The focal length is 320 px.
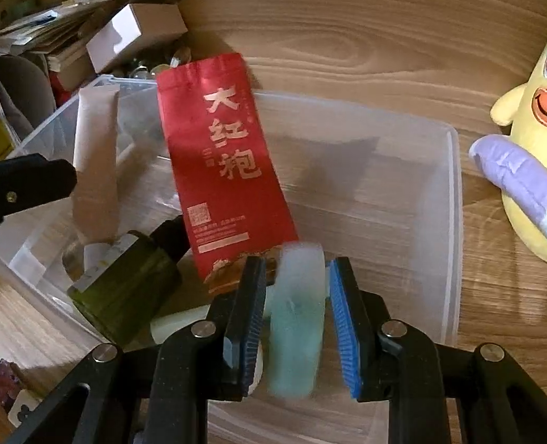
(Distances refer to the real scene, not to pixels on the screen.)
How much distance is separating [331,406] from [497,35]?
0.934 feet

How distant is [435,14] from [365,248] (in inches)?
7.50

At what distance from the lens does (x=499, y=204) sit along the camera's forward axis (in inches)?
8.09

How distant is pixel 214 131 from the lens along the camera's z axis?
0.176m

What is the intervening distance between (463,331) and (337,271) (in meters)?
0.108

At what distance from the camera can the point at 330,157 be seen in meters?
0.197

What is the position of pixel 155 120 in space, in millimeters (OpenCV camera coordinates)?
(-92, -76, 229)

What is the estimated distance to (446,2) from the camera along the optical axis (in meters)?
0.181

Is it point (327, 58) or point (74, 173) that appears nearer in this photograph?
point (74, 173)

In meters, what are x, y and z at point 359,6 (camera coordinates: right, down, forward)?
(0.068, -0.173, 0.213)

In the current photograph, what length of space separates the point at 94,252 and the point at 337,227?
0.154m

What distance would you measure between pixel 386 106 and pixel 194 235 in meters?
0.214

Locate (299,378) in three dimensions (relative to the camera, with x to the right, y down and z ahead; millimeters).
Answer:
(9, 59, 111)

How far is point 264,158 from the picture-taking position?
0.579ft

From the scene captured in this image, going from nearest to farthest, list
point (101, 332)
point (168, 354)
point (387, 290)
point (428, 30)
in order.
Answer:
point (168, 354) → point (101, 332) → point (387, 290) → point (428, 30)

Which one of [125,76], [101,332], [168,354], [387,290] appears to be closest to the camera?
[168,354]

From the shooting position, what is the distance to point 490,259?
180 mm

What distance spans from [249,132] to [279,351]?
0.118 metres

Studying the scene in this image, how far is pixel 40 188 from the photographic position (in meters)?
0.123

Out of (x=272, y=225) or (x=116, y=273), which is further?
(x=272, y=225)

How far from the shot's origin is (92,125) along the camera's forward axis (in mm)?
195

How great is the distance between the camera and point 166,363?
7.0 cm
